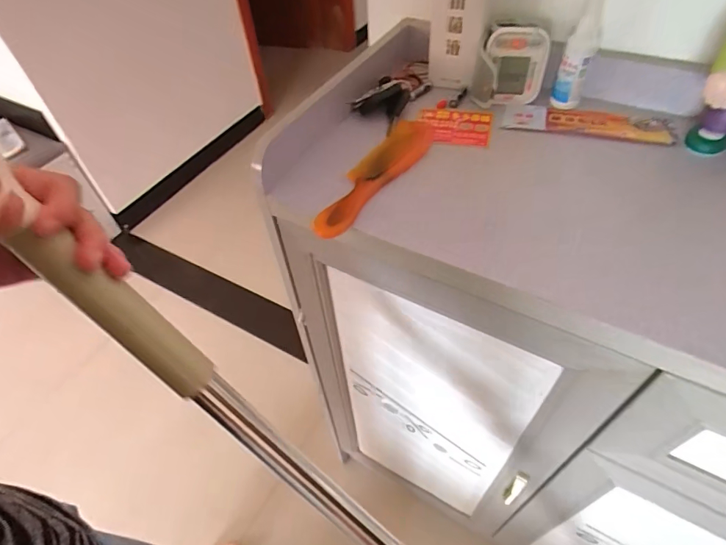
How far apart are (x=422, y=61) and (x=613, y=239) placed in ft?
1.26

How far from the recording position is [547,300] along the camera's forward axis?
364mm

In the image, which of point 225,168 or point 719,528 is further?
point 225,168

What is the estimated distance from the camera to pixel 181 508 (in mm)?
1076

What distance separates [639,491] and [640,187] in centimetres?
33.4

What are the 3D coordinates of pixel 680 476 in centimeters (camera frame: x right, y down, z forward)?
(30.7, 19.7, 42.4)

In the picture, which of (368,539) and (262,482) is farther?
(262,482)

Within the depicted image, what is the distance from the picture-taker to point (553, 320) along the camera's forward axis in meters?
0.37

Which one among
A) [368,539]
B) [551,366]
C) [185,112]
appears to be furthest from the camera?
[185,112]

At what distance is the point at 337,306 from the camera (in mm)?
570

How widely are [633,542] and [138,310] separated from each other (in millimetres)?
684

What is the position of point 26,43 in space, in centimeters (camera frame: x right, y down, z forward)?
(-99.9, -67.7, 129.4)

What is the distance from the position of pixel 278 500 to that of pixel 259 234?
3.658ft

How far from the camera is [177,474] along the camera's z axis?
3.623ft

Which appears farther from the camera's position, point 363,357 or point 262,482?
point 262,482

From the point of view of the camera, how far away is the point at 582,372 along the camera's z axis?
39.9 centimetres

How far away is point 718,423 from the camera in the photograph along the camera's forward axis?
35.1 cm

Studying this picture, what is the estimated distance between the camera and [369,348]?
603mm

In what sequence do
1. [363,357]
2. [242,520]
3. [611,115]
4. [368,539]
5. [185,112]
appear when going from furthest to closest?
[185,112] → [242,520] → [363,357] → [611,115] → [368,539]

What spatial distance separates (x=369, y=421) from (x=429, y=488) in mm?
254

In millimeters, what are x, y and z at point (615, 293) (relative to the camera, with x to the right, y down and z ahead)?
(206, 17, 361)

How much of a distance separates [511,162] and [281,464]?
37.1 centimetres

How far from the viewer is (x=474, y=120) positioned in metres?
0.54
